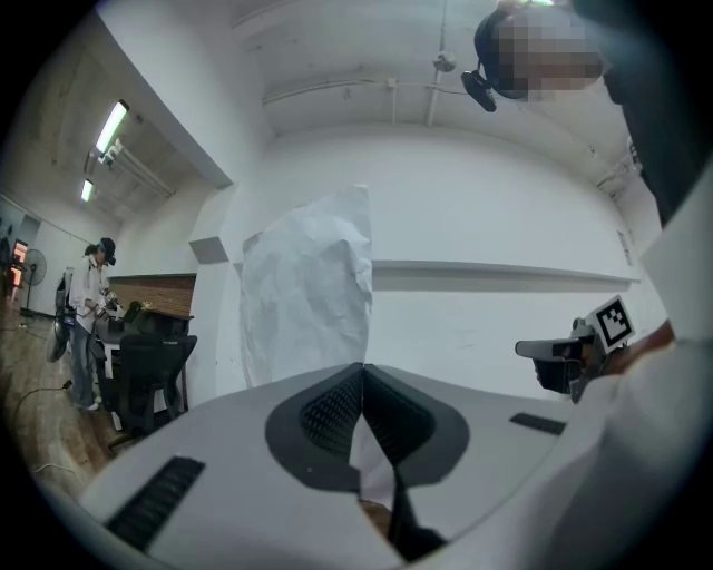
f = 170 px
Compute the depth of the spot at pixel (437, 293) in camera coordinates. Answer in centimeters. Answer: ~104.6 cm
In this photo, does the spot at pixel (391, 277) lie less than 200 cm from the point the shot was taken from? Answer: yes
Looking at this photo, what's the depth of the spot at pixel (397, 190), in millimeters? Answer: ~1091 mm
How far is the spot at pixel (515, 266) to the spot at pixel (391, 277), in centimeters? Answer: ~87.6 cm
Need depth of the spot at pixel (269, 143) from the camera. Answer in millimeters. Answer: ~1361 mm
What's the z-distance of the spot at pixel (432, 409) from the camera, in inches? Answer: ~2.2 in
